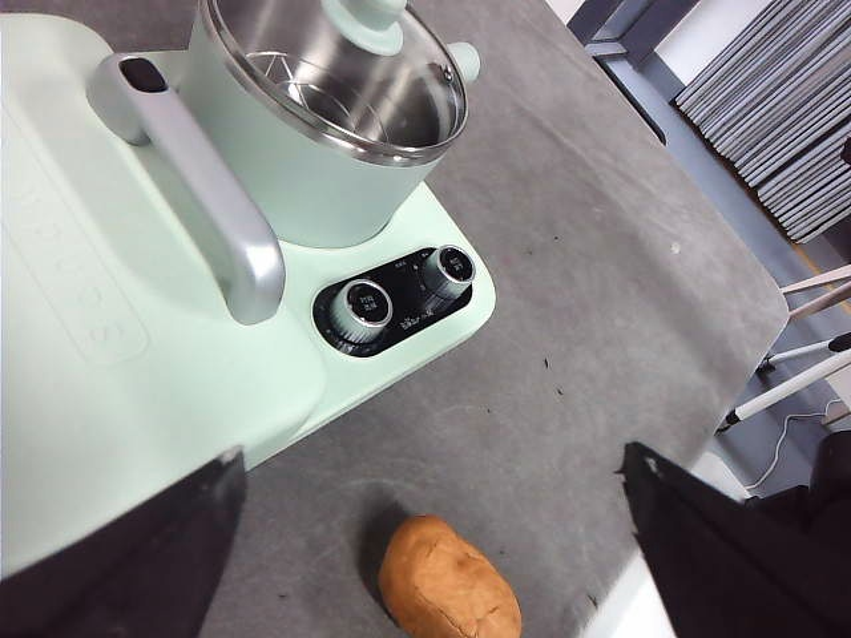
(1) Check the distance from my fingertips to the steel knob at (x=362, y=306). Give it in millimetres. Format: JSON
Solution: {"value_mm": 237}
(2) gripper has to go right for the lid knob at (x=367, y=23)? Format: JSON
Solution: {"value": false}
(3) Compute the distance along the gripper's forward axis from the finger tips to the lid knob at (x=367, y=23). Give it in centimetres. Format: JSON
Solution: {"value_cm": 25.1}
